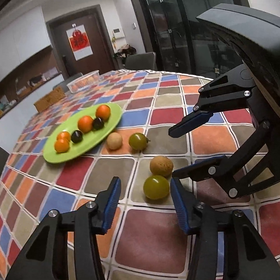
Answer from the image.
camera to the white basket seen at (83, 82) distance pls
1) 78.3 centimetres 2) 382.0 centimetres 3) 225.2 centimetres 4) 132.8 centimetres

1

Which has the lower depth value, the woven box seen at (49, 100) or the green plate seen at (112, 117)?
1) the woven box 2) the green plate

2

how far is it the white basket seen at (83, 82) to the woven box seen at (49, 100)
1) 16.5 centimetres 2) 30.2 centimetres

2

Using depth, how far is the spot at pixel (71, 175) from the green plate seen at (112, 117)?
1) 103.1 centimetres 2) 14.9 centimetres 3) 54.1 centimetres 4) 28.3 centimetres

2

